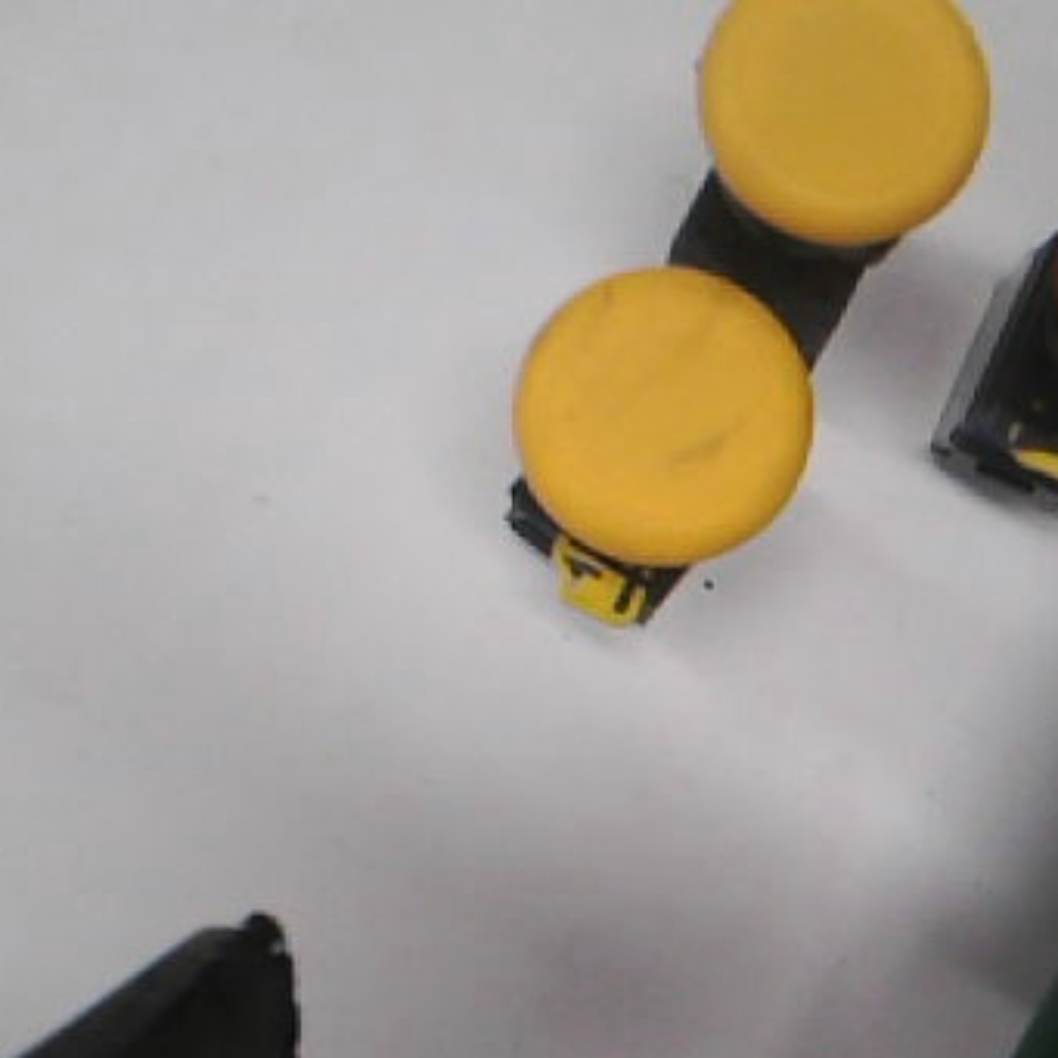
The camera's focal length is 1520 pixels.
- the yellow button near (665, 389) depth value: 7 in.
